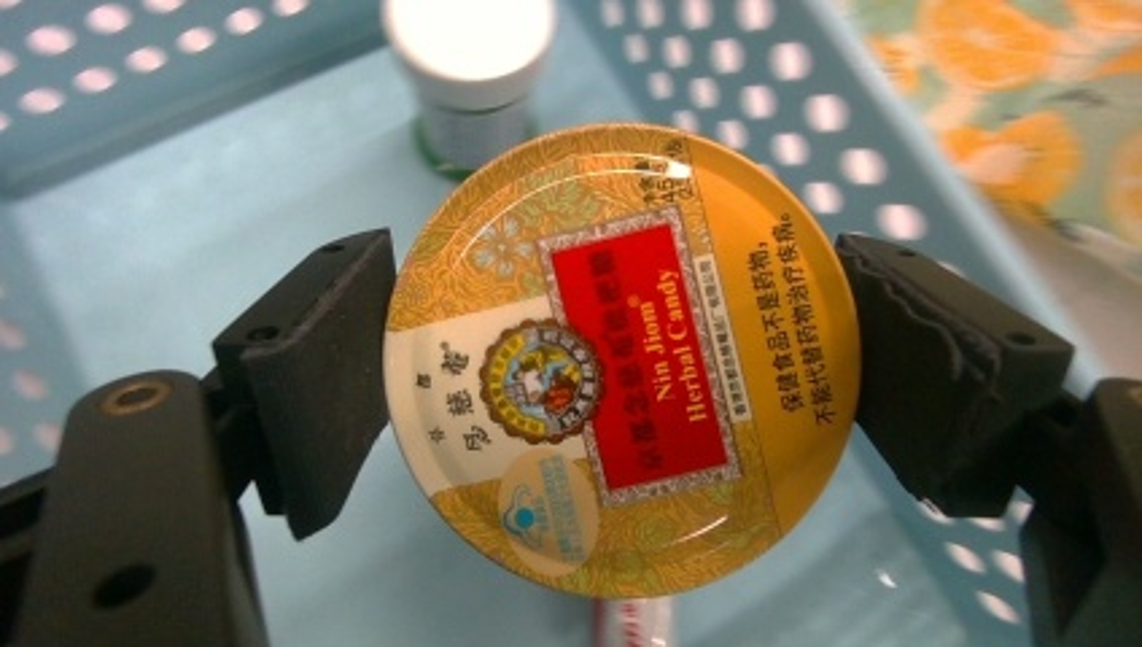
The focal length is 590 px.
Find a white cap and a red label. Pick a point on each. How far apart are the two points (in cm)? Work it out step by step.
White cap: at (469, 44), depth ≈ 14.1 cm
Red label: at (620, 276), depth ≈ 7.8 cm
Difference across the image ≈ 6.9 cm
Depth difference = 14.1 − 7.8 = 6.3 cm
Distance = √(difference across the image² + depth difference²) = √(6.9² + 6.3²) = 9.3 cm
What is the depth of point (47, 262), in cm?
17.4
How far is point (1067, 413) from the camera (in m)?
0.065
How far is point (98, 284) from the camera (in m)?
0.174
